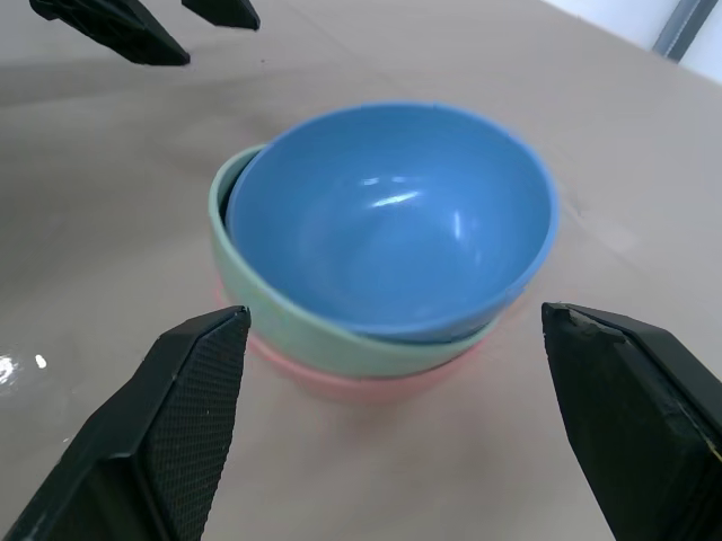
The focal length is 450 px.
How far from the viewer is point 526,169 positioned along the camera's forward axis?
0.215m

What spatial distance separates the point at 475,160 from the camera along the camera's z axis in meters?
0.237

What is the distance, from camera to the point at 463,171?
242 millimetres

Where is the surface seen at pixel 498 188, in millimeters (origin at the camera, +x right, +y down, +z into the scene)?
(74, -41, 230)

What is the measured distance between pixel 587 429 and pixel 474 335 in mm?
110

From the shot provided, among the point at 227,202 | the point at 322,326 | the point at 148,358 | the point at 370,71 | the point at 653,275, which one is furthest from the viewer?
the point at 370,71

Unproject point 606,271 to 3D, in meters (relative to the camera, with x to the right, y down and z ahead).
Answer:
(0.173, 0.002, 0.305)

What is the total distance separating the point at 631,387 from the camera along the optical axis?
2.64 inches

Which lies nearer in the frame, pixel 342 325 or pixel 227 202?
pixel 342 325

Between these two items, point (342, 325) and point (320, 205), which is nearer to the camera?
point (342, 325)

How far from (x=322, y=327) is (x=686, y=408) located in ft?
0.361

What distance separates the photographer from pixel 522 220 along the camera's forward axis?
214 mm

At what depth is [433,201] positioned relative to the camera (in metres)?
0.252

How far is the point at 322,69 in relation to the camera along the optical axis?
44.8 cm

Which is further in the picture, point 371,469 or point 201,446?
point 371,469

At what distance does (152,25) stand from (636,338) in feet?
0.809

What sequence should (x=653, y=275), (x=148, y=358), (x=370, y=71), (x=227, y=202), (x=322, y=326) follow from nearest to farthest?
1. (x=148, y=358)
2. (x=322, y=326)
3. (x=227, y=202)
4. (x=653, y=275)
5. (x=370, y=71)

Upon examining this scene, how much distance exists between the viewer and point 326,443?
0.200 metres

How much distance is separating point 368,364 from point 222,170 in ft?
0.360

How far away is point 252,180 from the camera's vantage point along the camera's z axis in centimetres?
20.8

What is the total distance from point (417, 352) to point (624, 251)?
0.238 meters

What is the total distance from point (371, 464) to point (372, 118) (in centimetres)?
17.1

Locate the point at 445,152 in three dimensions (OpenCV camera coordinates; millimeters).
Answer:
(49, -63, 243)
